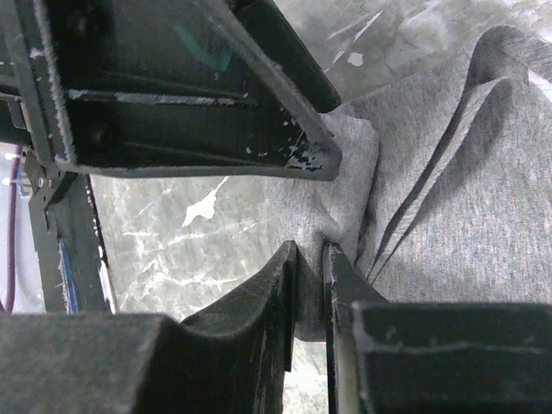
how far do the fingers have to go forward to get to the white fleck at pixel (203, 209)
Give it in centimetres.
6.6cm
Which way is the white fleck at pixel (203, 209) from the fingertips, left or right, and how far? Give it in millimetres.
Left: 72mm
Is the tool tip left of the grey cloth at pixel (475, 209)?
Yes
